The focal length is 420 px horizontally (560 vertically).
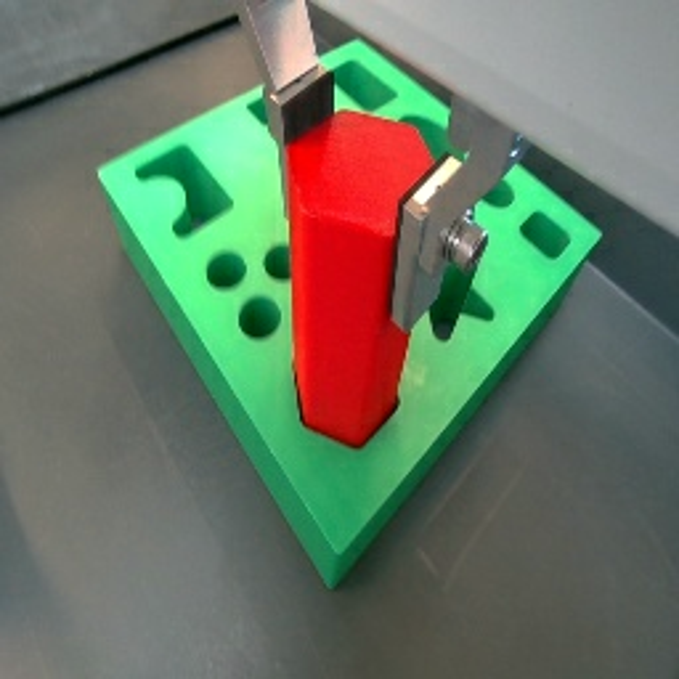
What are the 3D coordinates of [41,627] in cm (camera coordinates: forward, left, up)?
(18.7, 13.3, -9.9)

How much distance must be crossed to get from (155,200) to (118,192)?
24mm

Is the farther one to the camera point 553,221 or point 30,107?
point 30,107

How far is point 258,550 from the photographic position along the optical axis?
21.0cm

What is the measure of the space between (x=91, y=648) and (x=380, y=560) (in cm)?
13.8

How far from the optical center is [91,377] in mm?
247

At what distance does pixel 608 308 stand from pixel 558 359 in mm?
64

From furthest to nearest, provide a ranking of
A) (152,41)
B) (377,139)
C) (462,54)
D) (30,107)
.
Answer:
(152,41) → (30,107) → (377,139) → (462,54)

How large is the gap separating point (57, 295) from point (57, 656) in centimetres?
16.8

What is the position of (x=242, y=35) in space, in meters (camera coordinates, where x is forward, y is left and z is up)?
(0.450, 0.098, 0.250)

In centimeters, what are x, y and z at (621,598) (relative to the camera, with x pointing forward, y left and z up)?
(21.2, -15.0, -10.1)

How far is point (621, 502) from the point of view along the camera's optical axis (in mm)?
236

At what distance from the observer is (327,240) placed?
4.83 inches

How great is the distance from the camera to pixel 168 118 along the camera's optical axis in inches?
14.64

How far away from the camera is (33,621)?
0.618ft

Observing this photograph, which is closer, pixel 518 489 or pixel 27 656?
pixel 27 656

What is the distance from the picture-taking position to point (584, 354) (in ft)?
0.929

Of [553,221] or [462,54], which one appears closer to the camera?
[462,54]

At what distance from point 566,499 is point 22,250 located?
374mm

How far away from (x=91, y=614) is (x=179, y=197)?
174 millimetres

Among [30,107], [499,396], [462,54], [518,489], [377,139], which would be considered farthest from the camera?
[30,107]

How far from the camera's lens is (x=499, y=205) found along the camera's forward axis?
0.985 feet

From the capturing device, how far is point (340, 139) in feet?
0.451
